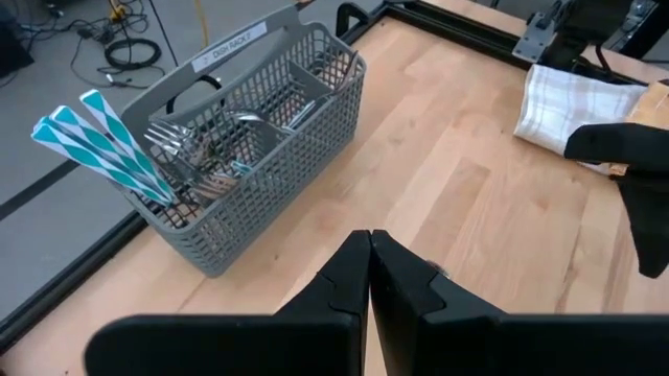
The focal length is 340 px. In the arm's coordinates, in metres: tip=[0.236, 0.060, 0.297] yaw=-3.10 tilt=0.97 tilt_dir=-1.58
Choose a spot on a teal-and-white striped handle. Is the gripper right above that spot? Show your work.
Teal-and-white striped handle: at (91, 98)
Spot straight below the gripper: (327, 374)
Offset right in the image ≈ -0.188 m
Offset up in the image ≈ 0.152 m
Image right, in the arm's axes = (cos(yaw), sin(yaw)) = (cos(-3.10), sin(-3.10)) = (-0.999, -0.042)
Image up, in the arm's axes = (-sin(yaw), cos(yaw)) = (0.042, -0.999)
Move = offset right × image right + offset up × image up = -0.188 × (-0.999, -0.042) + 0.152 × (0.042, -0.999) = (0.194, -0.144) m
Goal = tip + move = (0.236, 0.060) + (0.194, -0.144) = (0.430, -0.084) m
Length of the move = √(0.194² + (-0.144)²) = 0.242 m
Lined up (within 0.02 m)? 0.242 ≥ 0.02, so no
